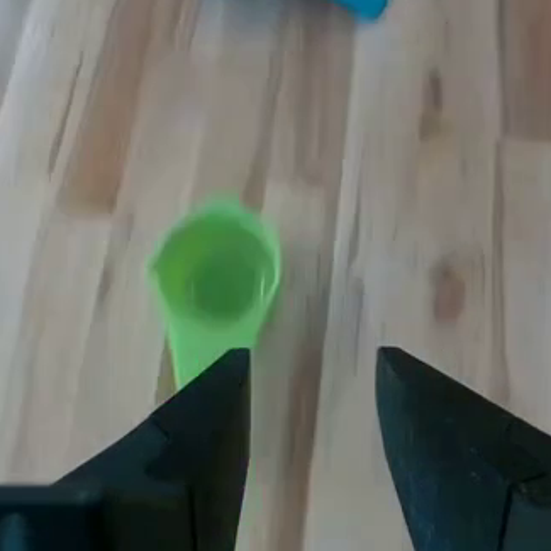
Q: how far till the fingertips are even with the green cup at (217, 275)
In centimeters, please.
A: 19.7 centimeters
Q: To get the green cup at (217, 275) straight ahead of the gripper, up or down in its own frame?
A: down
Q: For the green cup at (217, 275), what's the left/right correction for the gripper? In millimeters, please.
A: 40 millimeters to the left
